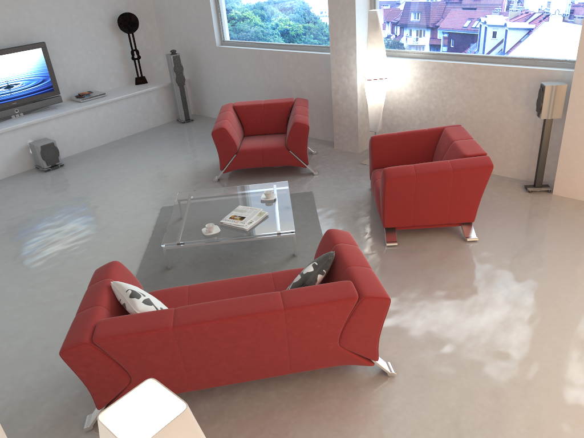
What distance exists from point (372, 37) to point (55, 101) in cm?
483

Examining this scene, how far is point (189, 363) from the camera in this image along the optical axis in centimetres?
284

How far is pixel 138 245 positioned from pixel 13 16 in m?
4.42

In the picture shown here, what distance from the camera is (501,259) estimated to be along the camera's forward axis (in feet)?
13.9

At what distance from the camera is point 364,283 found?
113 inches

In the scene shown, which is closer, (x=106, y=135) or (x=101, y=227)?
(x=101, y=227)

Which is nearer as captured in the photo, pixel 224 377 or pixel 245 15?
pixel 224 377

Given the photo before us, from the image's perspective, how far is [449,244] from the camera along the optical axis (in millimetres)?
4507

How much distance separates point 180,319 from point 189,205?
2416 mm

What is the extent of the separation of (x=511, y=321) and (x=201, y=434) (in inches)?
126

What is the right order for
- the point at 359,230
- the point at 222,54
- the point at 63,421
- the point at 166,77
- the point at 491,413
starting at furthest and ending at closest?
the point at 166,77 → the point at 222,54 → the point at 359,230 → the point at 63,421 → the point at 491,413

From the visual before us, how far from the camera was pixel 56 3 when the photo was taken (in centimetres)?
742

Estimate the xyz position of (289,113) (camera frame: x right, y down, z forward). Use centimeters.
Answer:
(-3, -135, 647)

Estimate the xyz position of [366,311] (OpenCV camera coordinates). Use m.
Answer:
(0.42, 0.51, 2.81)

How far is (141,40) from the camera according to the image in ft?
28.2

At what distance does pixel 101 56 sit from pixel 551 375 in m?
7.73

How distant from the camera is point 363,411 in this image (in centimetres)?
298

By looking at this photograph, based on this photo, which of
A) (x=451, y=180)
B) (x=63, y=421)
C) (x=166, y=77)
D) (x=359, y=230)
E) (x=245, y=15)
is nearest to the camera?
(x=63, y=421)

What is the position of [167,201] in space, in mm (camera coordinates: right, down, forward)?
(-1434, -200, 5819)

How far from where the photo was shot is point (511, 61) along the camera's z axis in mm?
5236

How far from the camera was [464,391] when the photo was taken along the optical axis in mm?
3045

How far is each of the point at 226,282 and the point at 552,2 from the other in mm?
4049

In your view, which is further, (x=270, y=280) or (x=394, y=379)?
(x=270, y=280)
